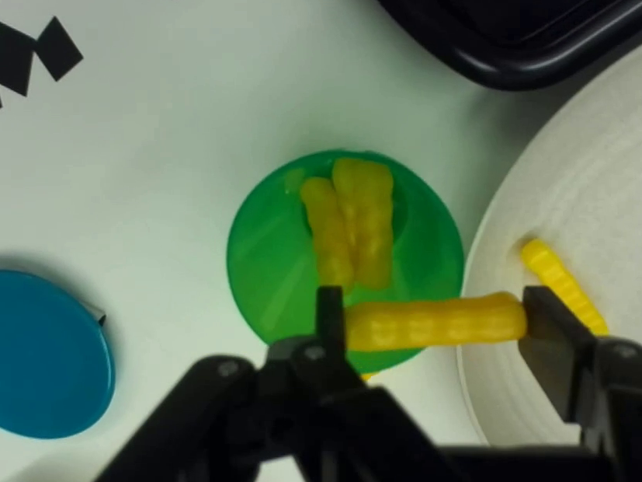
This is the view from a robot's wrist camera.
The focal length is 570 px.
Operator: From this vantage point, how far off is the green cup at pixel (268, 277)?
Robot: approximately 0.22 meters
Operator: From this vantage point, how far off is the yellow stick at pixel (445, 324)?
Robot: approximately 0.15 meters
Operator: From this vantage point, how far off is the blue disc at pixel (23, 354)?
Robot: approximately 0.30 meters
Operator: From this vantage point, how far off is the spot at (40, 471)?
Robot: approximately 0.33 meters
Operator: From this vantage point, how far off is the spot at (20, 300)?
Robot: approximately 0.29 meters
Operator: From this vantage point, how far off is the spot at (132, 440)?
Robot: approximately 0.10 meters
